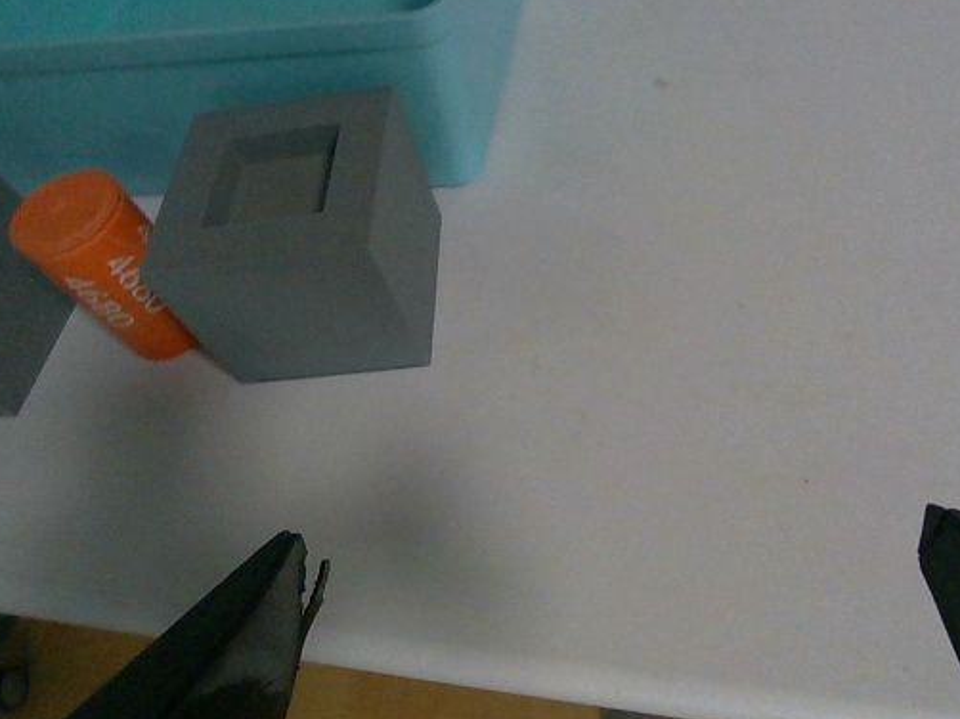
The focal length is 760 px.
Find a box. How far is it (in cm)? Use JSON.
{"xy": [293, 253], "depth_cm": 27.3}
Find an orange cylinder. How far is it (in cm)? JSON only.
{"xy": [81, 228], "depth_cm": 30.0}
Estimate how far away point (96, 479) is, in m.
0.335
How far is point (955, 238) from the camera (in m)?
0.336
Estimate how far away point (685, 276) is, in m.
0.346
